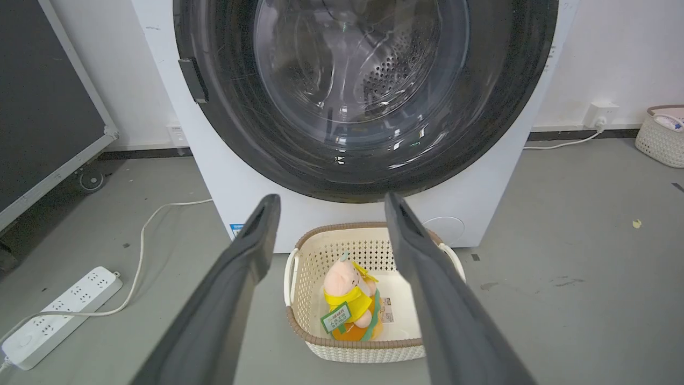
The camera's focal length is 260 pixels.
**How far does the camera sit from point (259, 183)?
[a] 10.4 inches [b] 5.4 inches [c] 20.2 inches**
[c] 20.2 inches

**How far does the camera sit from point (139, 60)?
[a] 58.0 inches [b] 12.0 inches [c] 34.3 inches [d] 20.2 inches**
[c] 34.3 inches

**How far does the camera sit from point (601, 214)?
[a] 29.5 inches [b] 14.2 inches**
[a] 29.5 inches

**How far does the camera sit from point (153, 97)?
[a] 17.7 inches [b] 37.6 inches [c] 3.9 inches [d] 8.4 inches**
[b] 37.6 inches

